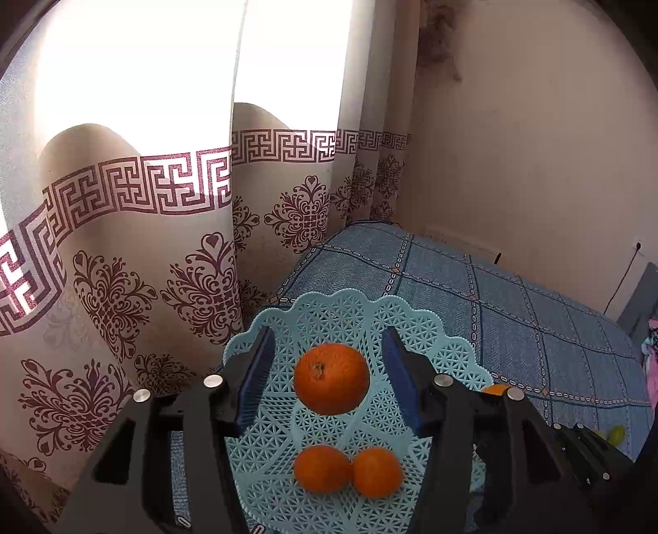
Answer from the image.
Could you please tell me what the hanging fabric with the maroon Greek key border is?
A curtain
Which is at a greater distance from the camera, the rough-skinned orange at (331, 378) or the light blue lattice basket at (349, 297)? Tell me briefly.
I think the light blue lattice basket.
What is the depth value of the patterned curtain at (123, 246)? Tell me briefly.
About 18.7 centimeters.
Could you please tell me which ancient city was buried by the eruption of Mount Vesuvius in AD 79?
The Roman city of Pompeii was buried by that eruption.
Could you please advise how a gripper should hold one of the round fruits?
Gently around its sides, without squeezing hard
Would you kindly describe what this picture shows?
A two-fingered black gripper with blue tips is over a pale blue lattice basket holding oranges, set on a denim-look cover beside a patterned curtain.
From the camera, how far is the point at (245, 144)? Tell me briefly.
31.3 centimeters from the camera.
